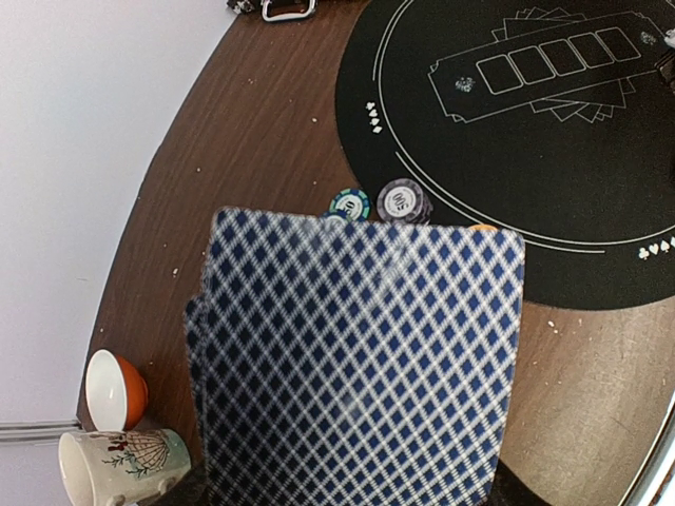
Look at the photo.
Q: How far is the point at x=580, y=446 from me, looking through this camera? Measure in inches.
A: 8.1
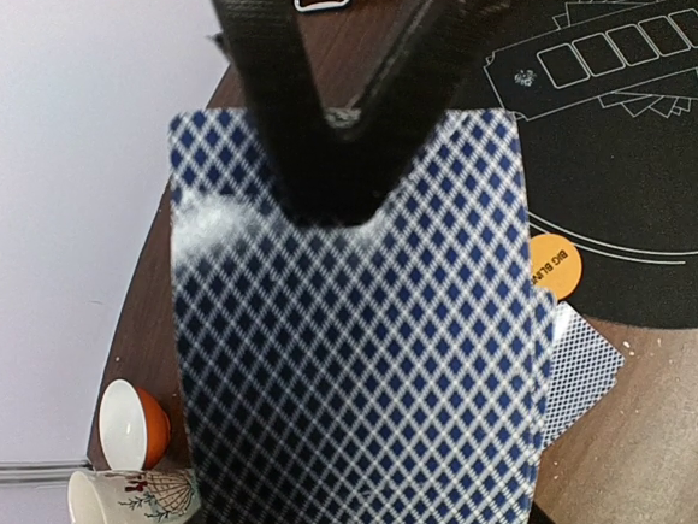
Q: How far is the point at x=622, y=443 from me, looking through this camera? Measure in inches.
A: 8.1
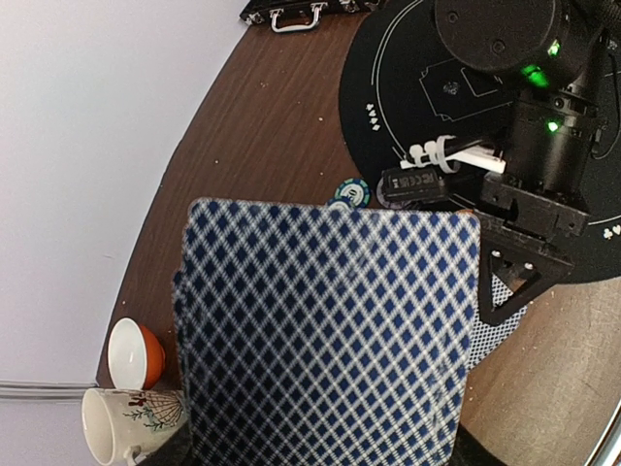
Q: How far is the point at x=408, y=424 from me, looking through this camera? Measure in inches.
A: 2.4
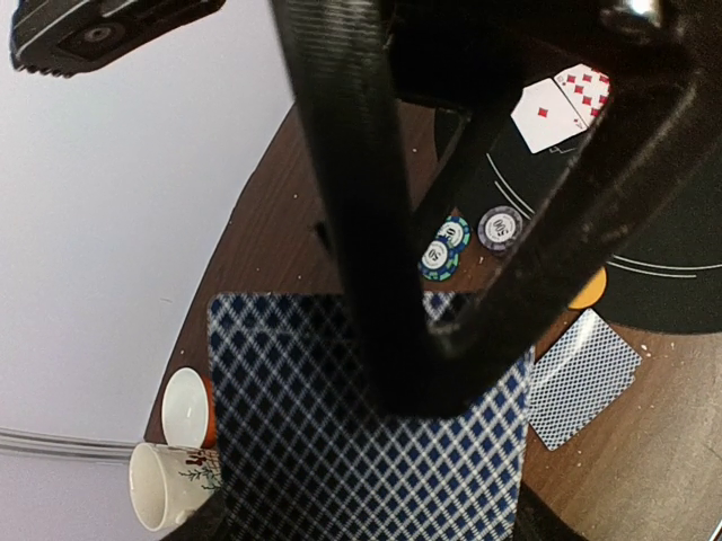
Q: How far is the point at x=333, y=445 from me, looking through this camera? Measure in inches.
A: 2.4
